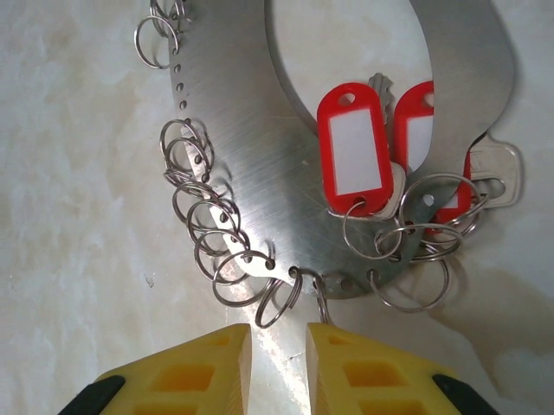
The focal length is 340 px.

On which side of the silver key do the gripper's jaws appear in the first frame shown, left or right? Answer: Left
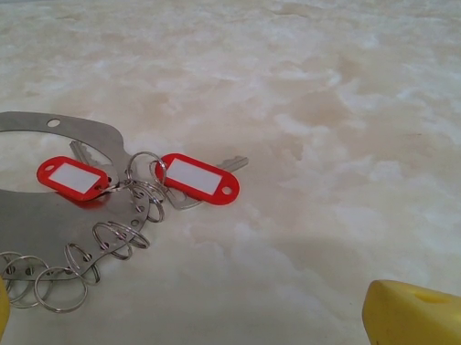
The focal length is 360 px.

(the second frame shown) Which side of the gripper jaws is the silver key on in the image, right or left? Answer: Left
